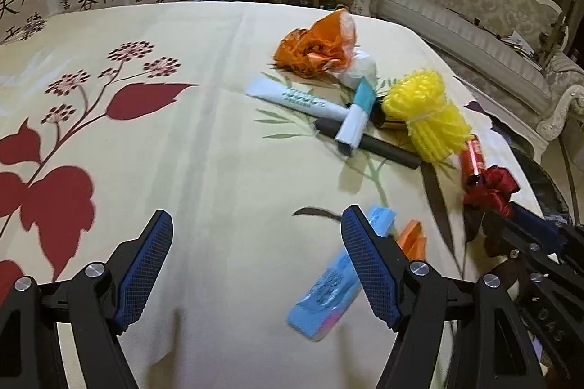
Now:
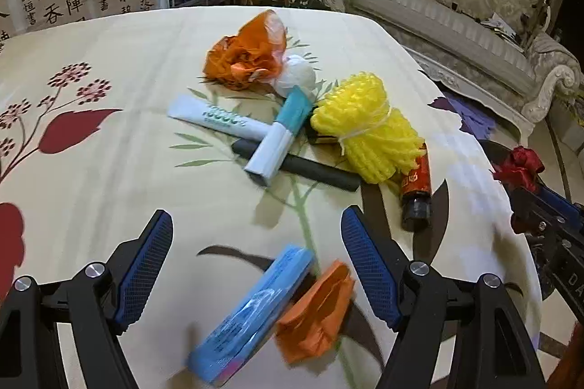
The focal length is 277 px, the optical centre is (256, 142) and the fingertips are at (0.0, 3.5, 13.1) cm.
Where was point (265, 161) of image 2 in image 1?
[351, 134]
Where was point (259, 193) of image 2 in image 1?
[340, 164]
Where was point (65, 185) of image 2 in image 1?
[142, 149]
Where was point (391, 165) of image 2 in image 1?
[446, 147]
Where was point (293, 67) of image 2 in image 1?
[361, 61]
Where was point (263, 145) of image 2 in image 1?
[346, 122]
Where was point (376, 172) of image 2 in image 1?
[435, 151]
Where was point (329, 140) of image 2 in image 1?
[393, 125]
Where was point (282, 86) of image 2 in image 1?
[351, 76]
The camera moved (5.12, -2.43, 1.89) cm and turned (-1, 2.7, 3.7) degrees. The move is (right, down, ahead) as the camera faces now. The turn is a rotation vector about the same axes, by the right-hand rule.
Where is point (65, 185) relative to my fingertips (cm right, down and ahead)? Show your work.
Match in image 1: (142, 149)
Lens distortion: too large to triangulate
Depth ≈ 16.9 cm
Right of the camera ≈ -14.3 cm
Down from the camera ≈ 3.1 cm
Offset = (right, down, depth) − fingertips = (-14.3, 3.1, 16.9) − (0.0, 3.5, 13.1) = (-14.3, -0.4, 3.8) cm
Between the fingers? no
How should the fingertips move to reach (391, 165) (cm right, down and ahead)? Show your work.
Match in image 1: (446, 147)
Lens distortion: too large to triangulate
Depth ≈ 16.6 cm
Right of the camera ≈ 8.8 cm
Down from the camera ≈ 1.5 cm
Offset = (right, down, depth) − fingertips = (8.8, 1.5, 16.6) − (0.0, 3.5, 13.1) = (8.8, -2.0, 3.5) cm
Between the fingers? no
